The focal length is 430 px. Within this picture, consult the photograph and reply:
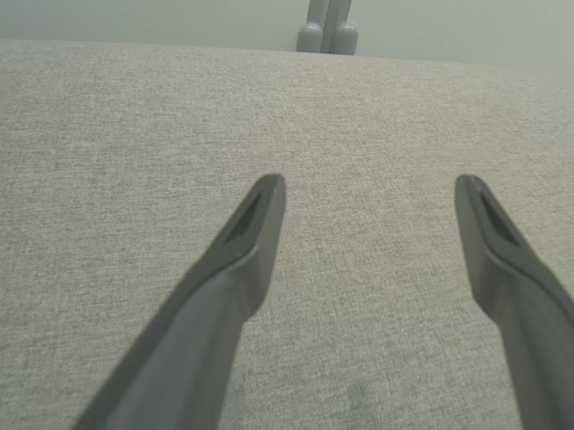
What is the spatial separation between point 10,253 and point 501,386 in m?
0.20

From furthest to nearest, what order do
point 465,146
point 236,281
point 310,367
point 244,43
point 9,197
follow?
point 244,43 > point 465,146 > point 9,197 > point 310,367 > point 236,281

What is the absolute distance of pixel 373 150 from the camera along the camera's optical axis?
25.3cm

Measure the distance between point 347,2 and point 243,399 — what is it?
603mm

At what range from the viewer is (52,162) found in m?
0.22

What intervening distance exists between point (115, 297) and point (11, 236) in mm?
52

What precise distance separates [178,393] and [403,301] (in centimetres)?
14.1

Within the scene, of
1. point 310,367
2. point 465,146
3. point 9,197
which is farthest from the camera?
point 465,146

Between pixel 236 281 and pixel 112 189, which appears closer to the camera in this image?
pixel 236 281

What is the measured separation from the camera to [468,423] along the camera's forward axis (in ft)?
0.54

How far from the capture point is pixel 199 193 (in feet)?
0.71

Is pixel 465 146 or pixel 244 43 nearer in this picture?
pixel 465 146

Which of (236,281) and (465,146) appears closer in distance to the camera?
(236,281)

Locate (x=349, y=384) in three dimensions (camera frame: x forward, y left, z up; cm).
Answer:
(16.9, -2.4, -6.4)

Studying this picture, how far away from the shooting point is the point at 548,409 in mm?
62

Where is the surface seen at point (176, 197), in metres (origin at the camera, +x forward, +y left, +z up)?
(0.214, 0.051, 0.009)

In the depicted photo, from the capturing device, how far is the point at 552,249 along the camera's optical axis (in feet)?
0.73

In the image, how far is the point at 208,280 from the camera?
83mm

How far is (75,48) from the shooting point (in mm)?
287

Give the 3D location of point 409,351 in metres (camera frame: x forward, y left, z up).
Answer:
(0.178, -0.050, -0.057)

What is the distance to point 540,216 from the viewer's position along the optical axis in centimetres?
23.7

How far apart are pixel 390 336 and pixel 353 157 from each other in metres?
0.11

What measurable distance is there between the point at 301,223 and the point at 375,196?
0.152 ft
